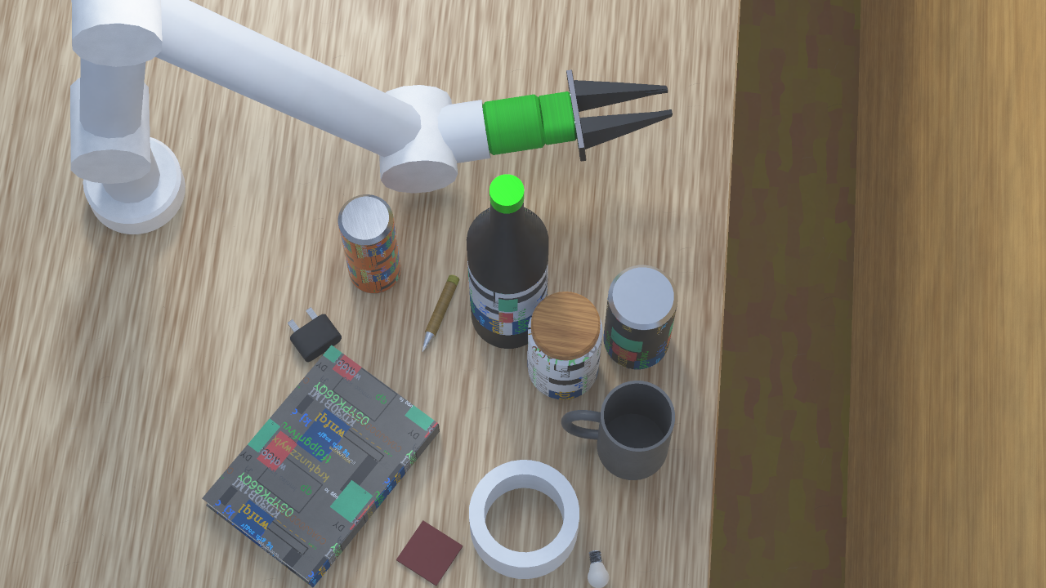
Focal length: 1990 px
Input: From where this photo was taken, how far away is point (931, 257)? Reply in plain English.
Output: I'd say 2.28 m.
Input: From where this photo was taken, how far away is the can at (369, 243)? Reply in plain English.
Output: I'd say 1.89 m.
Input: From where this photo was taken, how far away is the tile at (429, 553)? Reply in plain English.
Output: I'd say 1.91 m.
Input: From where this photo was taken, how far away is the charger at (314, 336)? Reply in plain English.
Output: I'd say 1.97 m.
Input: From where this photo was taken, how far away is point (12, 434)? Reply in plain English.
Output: I'd say 1.96 m.
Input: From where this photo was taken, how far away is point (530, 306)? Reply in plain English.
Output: I'd say 1.90 m.
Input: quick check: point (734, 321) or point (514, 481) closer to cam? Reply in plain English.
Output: It's point (514, 481).
